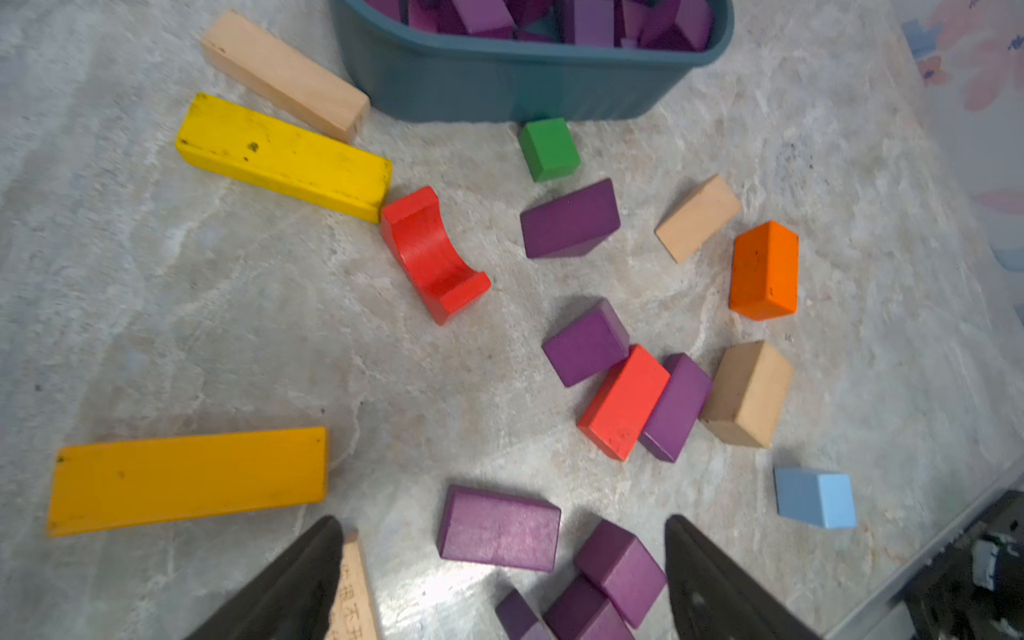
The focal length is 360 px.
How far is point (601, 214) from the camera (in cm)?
19.8
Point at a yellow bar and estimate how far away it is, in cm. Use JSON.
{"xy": [197, 476], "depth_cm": 14.2}
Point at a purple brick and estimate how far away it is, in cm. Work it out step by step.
Position in the image: (616, 563)
Edge pixels: (601, 591), (646, 550)
Apparent size = sqrt((646 - 601)**2 + (591 - 550)**2) = 61 px
Actual size ~ 3.0 cm
Distance = focal length * actual size / apparent size = 360 * 3.0 / 61 = 17.7 cm
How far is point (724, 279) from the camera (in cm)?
27.0
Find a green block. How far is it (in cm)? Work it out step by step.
Position in the image: (545, 138)
Edge pixels: (524, 158), (572, 140)
Apparent size = sqrt((572 - 524)**2 + (158 - 140)**2) = 51 px
Actual size ~ 3.2 cm
Distance = focal length * actual size / apparent size = 360 * 3.2 / 51 = 22.6 cm
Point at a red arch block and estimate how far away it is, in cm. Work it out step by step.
Position in the image: (449, 285)
Edge pixels: (399, 200), (466, 306)
Apparent size = sqrt((466 - 399)**2 + (306 - 200)**2) = 125 px
Actual size ~ 5.7 cm
Distance = focal length * actual size / apparent size = 360 * 5.7 / 125 = 16.4 cm
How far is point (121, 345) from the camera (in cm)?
15.3
